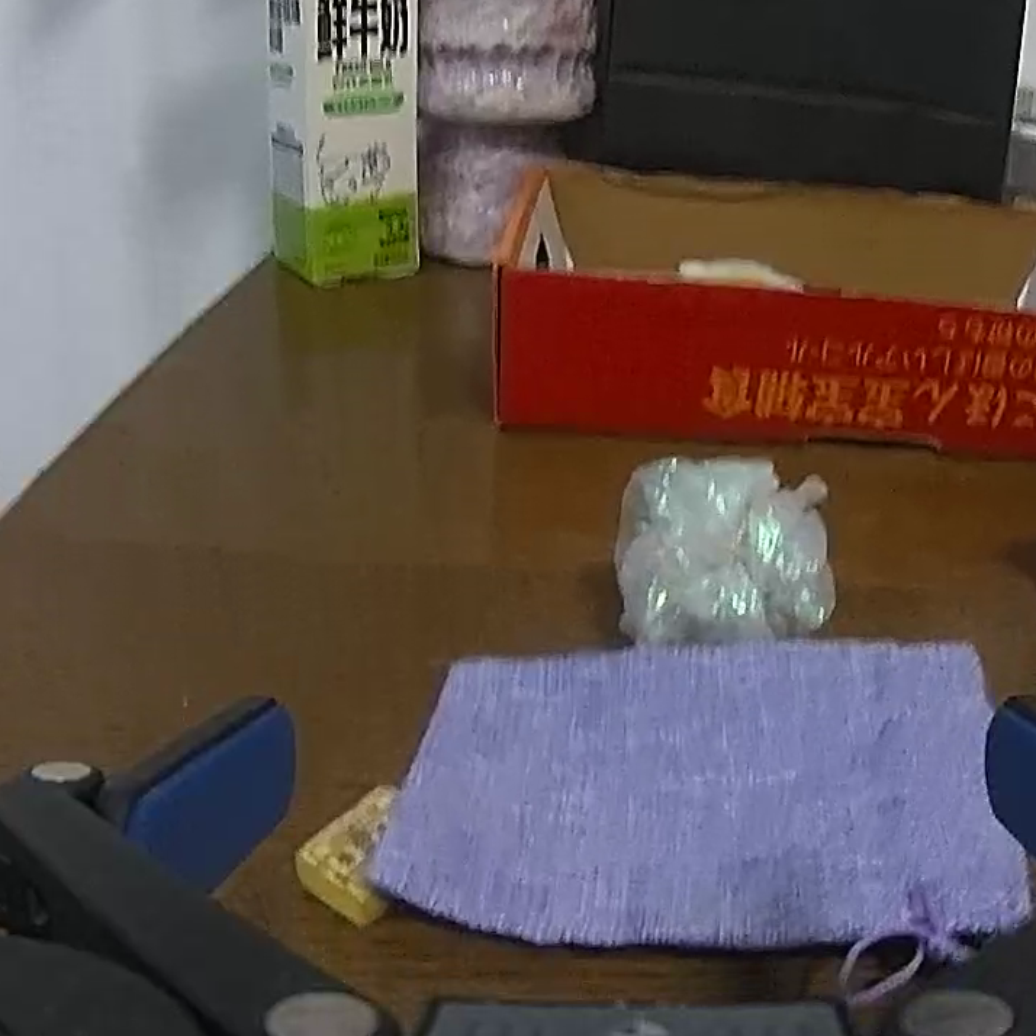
Q: In which direction, left or right, would the lavender knit pouch travel across the frame if it were brought toward the middle?
a: left
b: right
A: a
Q: For a person facing the camera, which one is on their left, the small yellow block at (347, 855) or the lavender knit pouch?
a: the small yellow block
b: the lavender knit pouch
A: b
Q: Would the small yellow block at (347, 855) be right of centre in a horizontally flipped copy of this image?
a: yes
b: no
A: a
Q: Sorting by position in the frame with the highest in the image listed first, which of the iridescent crumpled packet at (724, 547) or the lavender knit pouch comes first?
a: the lavender knit pouch
b: the iridescent crumpled packet
A: b
Q: Splitting the image down the middle and listing items per half, on which half's list, left or right, does the milk carton at (344, 90) appear?
a: left
b: right
A: a
